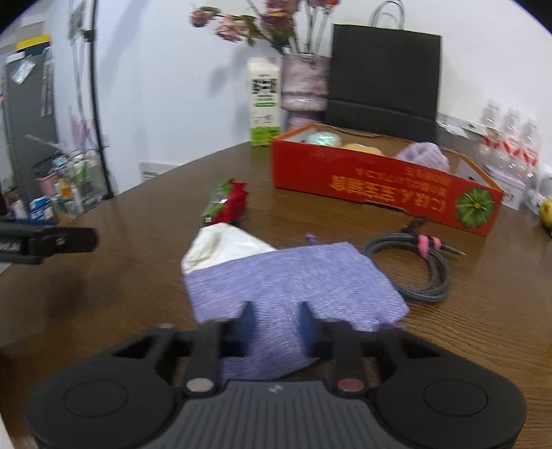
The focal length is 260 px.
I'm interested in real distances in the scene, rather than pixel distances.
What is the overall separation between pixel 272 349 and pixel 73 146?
85.60 inches

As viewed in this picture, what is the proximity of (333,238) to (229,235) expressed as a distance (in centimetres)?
10.4

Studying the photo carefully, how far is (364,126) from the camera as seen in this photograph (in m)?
0.51

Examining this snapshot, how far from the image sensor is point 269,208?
31.5cm

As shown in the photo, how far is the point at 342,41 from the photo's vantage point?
1.383 feet

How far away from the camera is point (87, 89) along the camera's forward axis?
1.04 metres

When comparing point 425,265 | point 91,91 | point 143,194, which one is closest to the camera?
point 425,265

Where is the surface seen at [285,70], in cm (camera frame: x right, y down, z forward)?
(2.0, -42.6, 50.5)

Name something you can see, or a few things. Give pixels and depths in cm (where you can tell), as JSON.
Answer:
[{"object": "white crumpled bag", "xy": [220, 247], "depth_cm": 22.0}, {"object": "coiled grey cable", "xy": [419, 267]}, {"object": "purple knitted pouch", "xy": [293, 276], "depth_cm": 18.8}]

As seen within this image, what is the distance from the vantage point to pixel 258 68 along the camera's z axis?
1.638 feet

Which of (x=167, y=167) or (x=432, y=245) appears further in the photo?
(x=167, y=167)

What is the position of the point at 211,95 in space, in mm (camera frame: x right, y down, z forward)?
(-232, -542, 768)

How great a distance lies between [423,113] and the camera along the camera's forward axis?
16.50 inches

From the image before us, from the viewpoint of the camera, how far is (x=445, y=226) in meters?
0.29

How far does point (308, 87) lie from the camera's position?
0.51m

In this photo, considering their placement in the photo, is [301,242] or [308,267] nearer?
[308,267]

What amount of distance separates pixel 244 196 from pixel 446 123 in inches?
18.73

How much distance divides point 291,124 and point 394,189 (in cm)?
39.4
